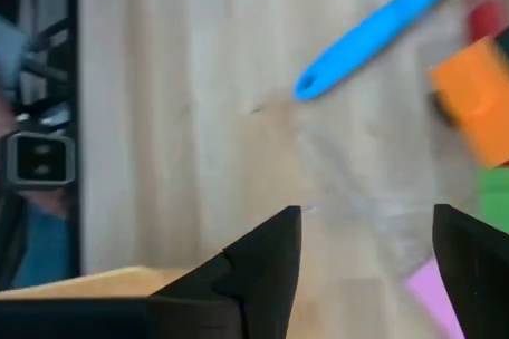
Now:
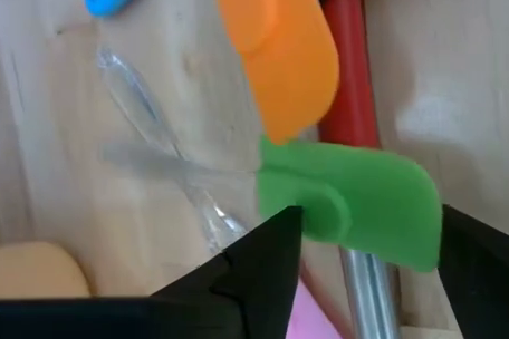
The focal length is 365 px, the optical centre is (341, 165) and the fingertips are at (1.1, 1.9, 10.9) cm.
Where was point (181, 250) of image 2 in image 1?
[354, 268]
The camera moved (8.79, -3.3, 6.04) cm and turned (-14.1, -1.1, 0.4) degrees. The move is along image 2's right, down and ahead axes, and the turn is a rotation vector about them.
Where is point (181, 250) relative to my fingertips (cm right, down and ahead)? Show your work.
In image 1: (354, 268)
Lens distortion: small
Corrected for the turn = (354, 268) rotated by (14.1, 1.1, -0.4) degrees = (361, 176)
Parallax in x = 361 - 181 = 180 px
Pixels from centre = 361 - 341 = 20 px
Depth = (focal length * move right - pixels from centre * move ahead) / parallax = (365 * 8.79 - 20 * 6.04) / 180 = (3208.35 - 120.8) / 180 = 3087.55 / 180 = 17.2 cm
Right of the camera = (x - centre x) * depth / focal length = (181 - 341) * 17.2 / 365 = -7.5 cm
Down from the camera = (y - centre y) * depth / focal length = (250 - 165) * 17.2 / 365 = 4.0 cm
From the fingertips = (right, down, depth) - fingertips = (-7.5, 4.0, 17.2) - (1.1, 1.9, 10.9) = (-8.6, 2.1, 6.3) cm
Between the fingers? no
